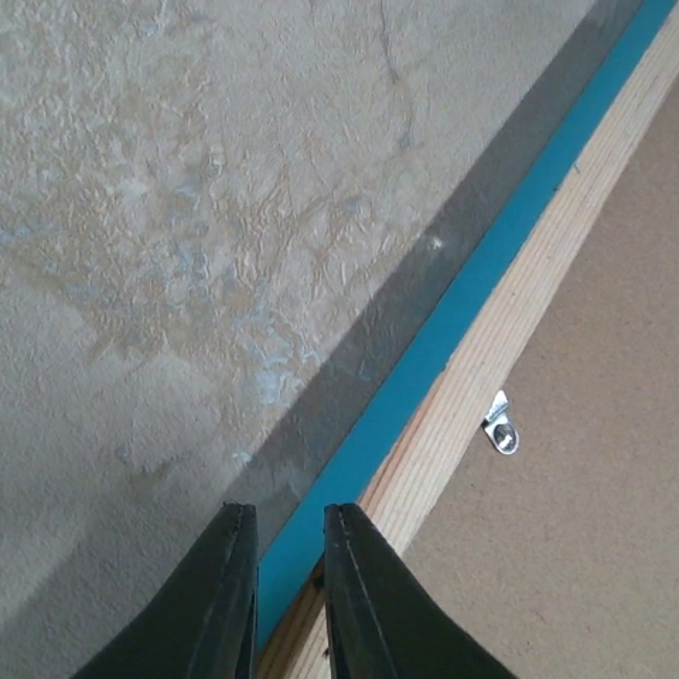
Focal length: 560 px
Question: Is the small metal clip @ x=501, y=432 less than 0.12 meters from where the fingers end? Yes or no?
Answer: yes

